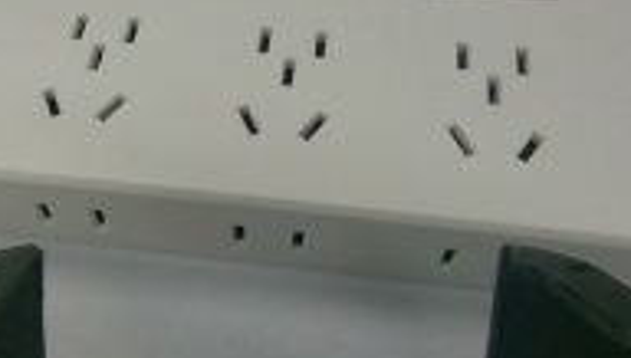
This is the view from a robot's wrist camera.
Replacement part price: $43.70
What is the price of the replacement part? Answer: $43.70
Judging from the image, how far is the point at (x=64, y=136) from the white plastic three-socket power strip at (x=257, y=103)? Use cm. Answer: 4.3 cm
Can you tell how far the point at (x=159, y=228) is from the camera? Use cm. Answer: 15.5 cm
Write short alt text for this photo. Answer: Close-up of a pale power strip between dark gripper fingers
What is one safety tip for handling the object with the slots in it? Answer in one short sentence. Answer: Keep metal objects and wet hands away from the slots.
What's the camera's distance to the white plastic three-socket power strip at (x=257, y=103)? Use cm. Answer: 15.8 cm
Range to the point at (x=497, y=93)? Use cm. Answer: 16.4 cm
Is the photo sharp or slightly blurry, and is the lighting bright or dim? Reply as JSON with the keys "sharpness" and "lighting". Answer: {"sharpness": "slightly blurry", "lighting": "dim"}
